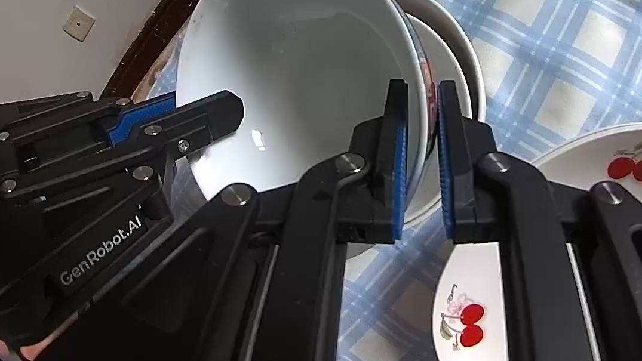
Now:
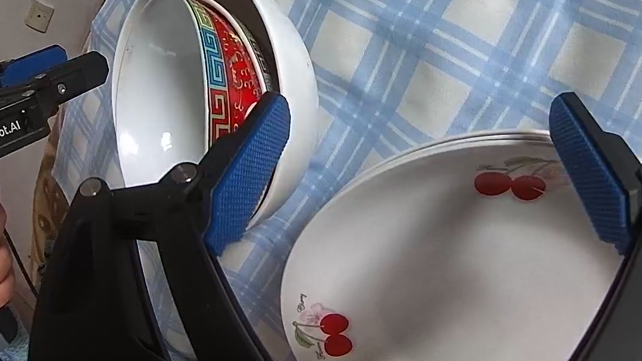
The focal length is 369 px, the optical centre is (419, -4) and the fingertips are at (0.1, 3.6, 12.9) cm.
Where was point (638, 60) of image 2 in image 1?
out of view
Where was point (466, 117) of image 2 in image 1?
[591, 122]
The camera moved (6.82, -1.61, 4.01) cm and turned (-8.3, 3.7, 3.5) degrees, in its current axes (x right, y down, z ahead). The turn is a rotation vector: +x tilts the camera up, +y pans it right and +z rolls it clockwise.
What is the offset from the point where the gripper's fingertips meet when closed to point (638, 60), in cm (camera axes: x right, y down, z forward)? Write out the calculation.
In image 1: out of view, so can't triangulate
Estimated depth ~ 14.4 cm
Right of the camera ~ 9.9 cm
Down from the camera ~ 2.9 cm
Offset = (right, down, depth) - fingertips = (9.9, 2.9, 14.4) - (0.1, 3.6, 12.9) = (9.8, -0.7, 1.5) cm
If I closed now, would that point be between the fingertips? no
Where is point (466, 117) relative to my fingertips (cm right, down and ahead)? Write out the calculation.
In image 1: (591, 122)
Lens distortion: too large to triangulate
Estimated depth ~ 16.0 cm
Right of the camera ~ 2.1 cm
Down from the camera ~ 5.5 cm
Offset = (right, down, depth) - fingertips = (2.1, 5.5, 16.0) - (0.1, 3.6, 12.9) = (2.0, 1.9, 3.1) cm
If I closed now, would that point be between the fingertips? no
